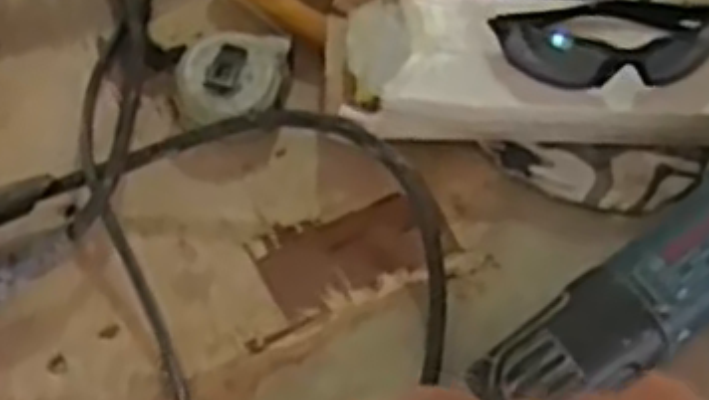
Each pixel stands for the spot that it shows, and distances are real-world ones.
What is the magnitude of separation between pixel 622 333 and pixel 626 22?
19.3 cm

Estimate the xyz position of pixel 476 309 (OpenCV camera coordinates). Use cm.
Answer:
(7.0, 6.3, 70.3)

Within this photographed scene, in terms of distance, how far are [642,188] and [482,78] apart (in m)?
0.115

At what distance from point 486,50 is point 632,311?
0.181 metres

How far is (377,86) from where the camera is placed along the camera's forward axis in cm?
70.9

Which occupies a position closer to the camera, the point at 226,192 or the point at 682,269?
the point at 682,269

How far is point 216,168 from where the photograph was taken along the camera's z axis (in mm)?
750

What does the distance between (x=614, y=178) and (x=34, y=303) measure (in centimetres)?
34.4

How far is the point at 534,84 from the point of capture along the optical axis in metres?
0.699

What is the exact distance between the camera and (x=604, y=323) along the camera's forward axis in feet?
2.083

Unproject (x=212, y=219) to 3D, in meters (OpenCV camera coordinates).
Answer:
(-0.084, 0.012, 0.735)

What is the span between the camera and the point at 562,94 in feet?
2.294

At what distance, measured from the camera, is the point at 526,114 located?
698mm

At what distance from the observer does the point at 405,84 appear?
0.709 m

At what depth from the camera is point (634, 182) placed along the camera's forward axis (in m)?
0.721

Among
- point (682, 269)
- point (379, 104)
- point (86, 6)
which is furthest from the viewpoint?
point (86, 6)

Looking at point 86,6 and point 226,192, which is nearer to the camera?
point 226,192

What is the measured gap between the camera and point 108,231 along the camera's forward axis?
0.718m

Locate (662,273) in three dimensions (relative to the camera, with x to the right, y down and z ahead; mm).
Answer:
(162, 39, 639)

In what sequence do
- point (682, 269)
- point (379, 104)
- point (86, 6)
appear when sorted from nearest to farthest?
point (682, 269) → point (379, 104) → point (86, 6)

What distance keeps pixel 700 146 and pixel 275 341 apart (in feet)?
0.886

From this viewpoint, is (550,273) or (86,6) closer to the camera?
(550,273)

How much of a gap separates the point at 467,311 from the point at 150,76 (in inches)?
9.65
